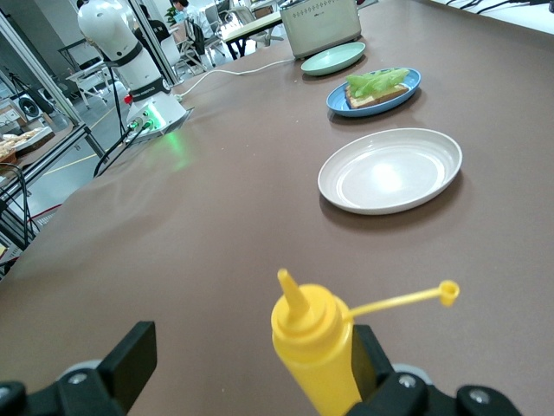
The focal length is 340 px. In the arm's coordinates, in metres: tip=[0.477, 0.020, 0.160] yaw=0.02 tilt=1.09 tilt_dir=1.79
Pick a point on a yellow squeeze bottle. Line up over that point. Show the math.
Yellow squeeze bottle: at (315, 346)
Going straight down, the gripper lands at: (278, 360)
Gap right in the image ≈ 0.023 m
Gap up in the image ≈ -0.001 m
Image right, in the arm's axes = (cos(yaw), sin(yaw)) = (cos(0.02), sin(0.02)) = (1.000, 0.020)
Image up, in the arm's axes = (-sin(yaw), cos(yaw)) = (-0.020, 1.000)
Move = gap right * image right + gap up * image up = 0.023 * (1.000, 0.020) + (-0.001) * (-0.020, 1.000) = (0.023, -0.001) m
Goal = tip + move = (0.477, 0.020) + (0.023, -0.001) = (0.500, 0.019) m
Length of the move = sqrt(0.023^2 + (-0.001)^2) = 0.023 m
Lined up before moving (within 0.02 m)? 0.023 >= 0.02, so no
